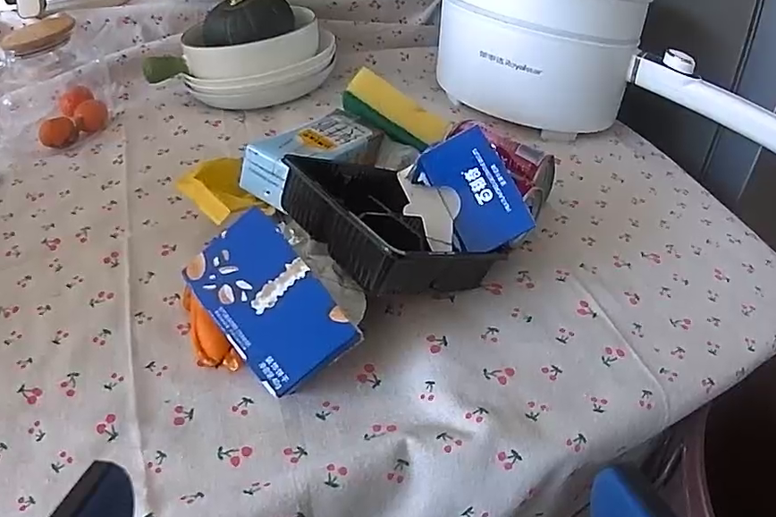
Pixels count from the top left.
**Question:** Could you tell me whether the blue biscuit box seen at <257, 288> would fit into a gap 9 cm wide?
**Answer:** yes

**Question:** Estimate the camera's range to the black plastic tray seen at <382, 251>.
**Answer:** approximately 27.2 cm

**Question:** Tell me the actual length of the blue biscuit box seen at <257, 288>.
**Answer:** approximately 9.2 cm

**Question:** Give the depth of the squash seen at <262, 13> relative to the camera.
**Answer:** approximately 50.4 cm

